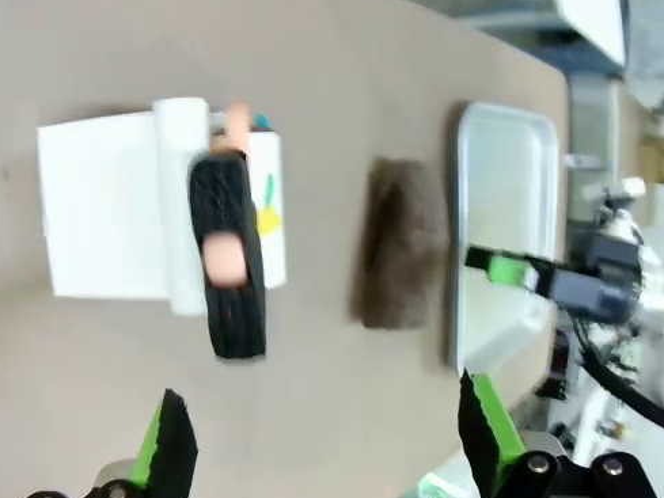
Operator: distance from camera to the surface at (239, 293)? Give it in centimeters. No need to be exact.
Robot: 18 centimeters
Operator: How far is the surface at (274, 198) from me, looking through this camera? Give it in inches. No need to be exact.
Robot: 12 inches
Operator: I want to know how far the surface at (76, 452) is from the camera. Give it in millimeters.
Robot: 283 millimeters
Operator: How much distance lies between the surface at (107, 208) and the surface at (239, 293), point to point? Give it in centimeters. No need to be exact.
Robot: 12 centimeters
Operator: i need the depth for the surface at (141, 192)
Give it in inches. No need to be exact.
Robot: 10 inches
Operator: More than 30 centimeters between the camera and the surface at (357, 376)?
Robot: yes
